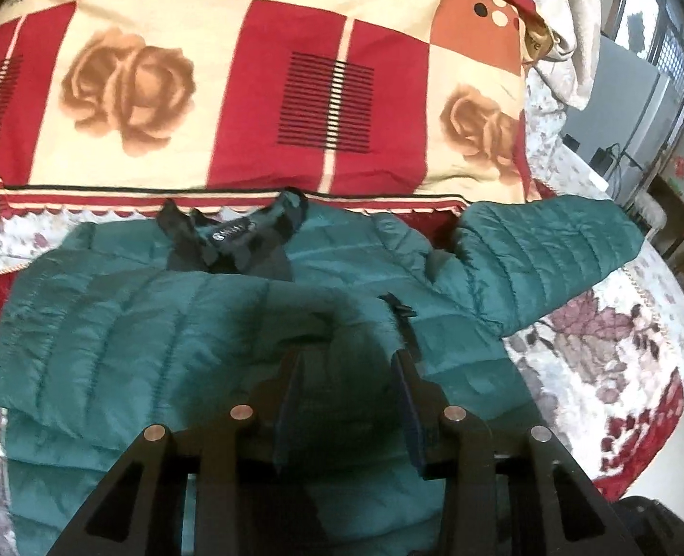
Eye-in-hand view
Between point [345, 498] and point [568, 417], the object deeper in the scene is point [568, 417].
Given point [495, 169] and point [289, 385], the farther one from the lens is point [495, 169].
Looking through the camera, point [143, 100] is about 0.25 meters away.
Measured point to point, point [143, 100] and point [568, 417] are 0.61 meters apart.
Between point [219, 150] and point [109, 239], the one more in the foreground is point [109, 239].
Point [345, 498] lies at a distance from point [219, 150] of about 0.35 meters.
